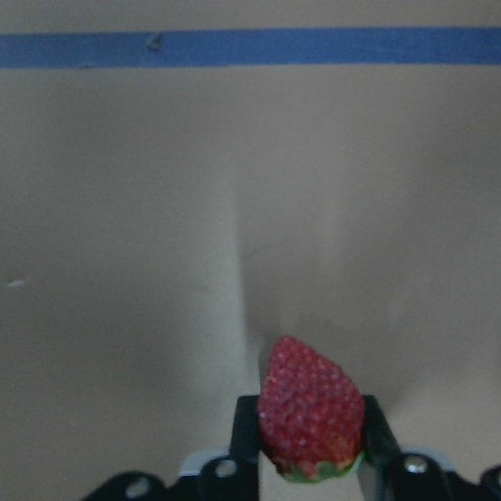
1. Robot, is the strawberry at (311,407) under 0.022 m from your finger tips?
no
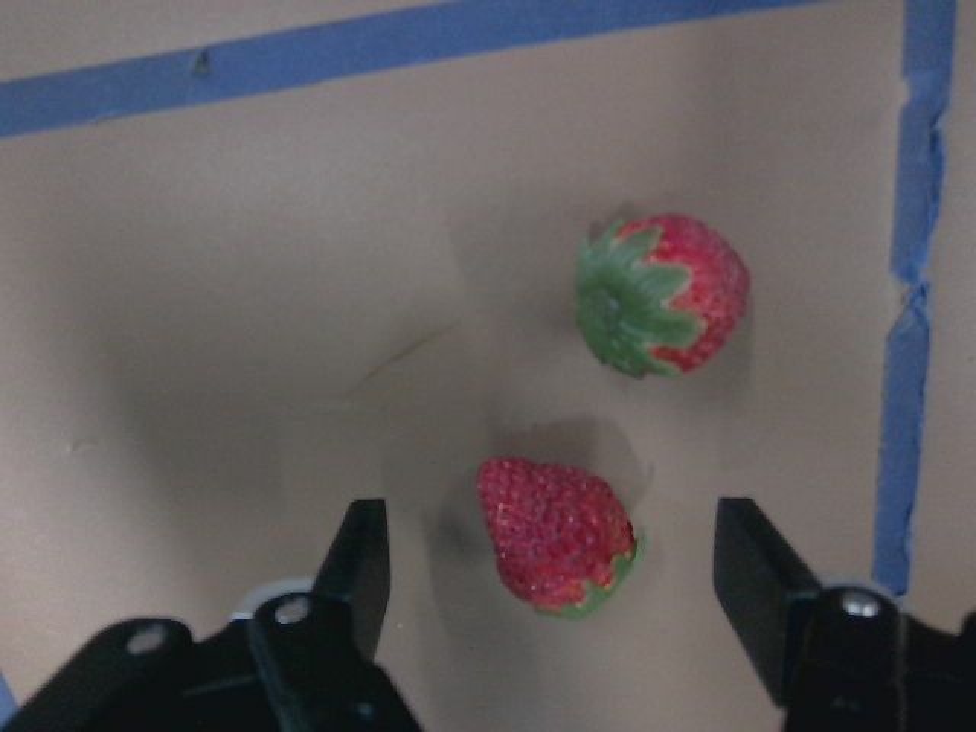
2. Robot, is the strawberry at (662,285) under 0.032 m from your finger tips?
no
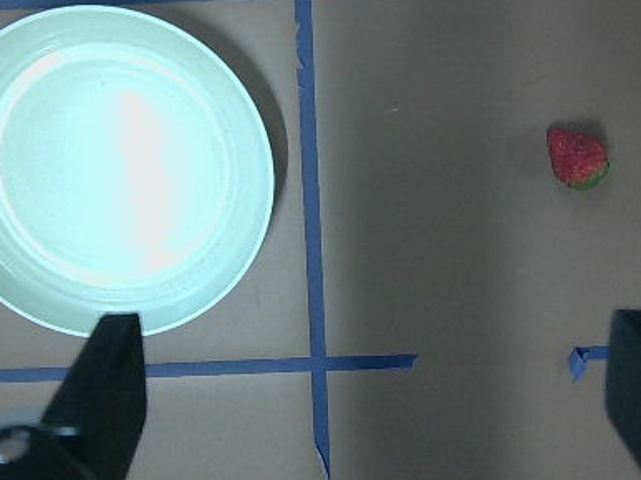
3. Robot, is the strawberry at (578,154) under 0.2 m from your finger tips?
no
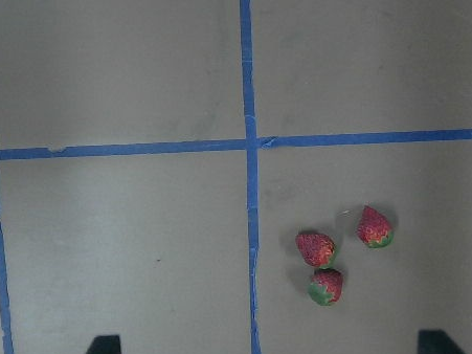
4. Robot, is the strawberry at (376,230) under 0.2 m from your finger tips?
no
